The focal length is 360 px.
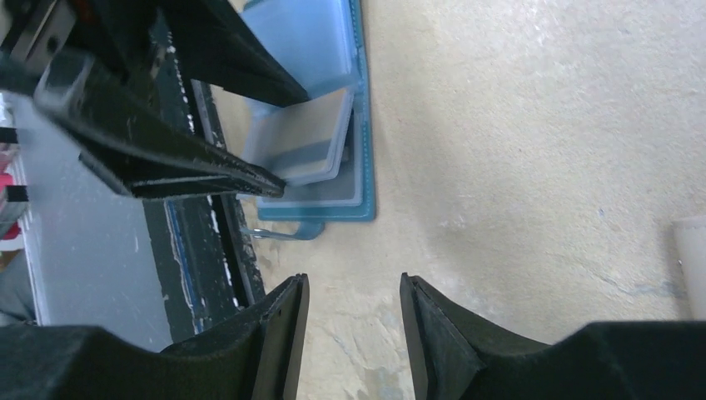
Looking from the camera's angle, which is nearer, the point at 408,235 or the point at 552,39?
the point at 552,39

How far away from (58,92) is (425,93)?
15.3cm

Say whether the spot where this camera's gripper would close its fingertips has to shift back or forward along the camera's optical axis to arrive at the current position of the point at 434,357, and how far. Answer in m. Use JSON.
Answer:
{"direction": "back", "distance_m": 0.061}

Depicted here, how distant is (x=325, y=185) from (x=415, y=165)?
5.9 centimetres

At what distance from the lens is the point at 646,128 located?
13.8cm

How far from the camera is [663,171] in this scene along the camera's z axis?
5.35 inches

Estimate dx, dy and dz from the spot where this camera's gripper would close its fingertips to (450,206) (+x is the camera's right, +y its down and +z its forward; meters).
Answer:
(0.049, -0.035, 0.040)

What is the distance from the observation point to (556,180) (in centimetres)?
15.7

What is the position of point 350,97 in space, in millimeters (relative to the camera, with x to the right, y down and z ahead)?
(-5, -60, 203)

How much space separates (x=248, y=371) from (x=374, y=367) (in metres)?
0.173

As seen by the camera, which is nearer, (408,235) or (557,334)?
(557,334)

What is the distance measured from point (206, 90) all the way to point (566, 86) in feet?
0.902

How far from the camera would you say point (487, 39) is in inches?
6.73

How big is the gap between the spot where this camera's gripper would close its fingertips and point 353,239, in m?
0.080

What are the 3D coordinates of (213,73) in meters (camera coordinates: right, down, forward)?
(-0.087, -0.077, 0.213)

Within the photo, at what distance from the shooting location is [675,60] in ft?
0.434

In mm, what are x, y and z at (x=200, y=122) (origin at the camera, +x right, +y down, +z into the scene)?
(-141, -72, 319)

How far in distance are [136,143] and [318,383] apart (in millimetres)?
196

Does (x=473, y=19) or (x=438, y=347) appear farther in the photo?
(x=473, y=19)

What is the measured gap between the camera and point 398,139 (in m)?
0.202

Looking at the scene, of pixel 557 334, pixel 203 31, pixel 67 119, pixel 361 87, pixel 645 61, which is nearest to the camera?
pixel 67 119

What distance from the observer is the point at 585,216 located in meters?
0.152

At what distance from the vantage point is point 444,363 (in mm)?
75

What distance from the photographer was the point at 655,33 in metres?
0.135

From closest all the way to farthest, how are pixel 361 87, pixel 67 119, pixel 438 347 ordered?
pixel 438 347 < pixel 67 119 < pixel 361 87

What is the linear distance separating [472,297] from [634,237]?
7.4cm

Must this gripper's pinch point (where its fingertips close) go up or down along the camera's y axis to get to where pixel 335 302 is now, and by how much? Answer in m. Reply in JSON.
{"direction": "down", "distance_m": 0.029}
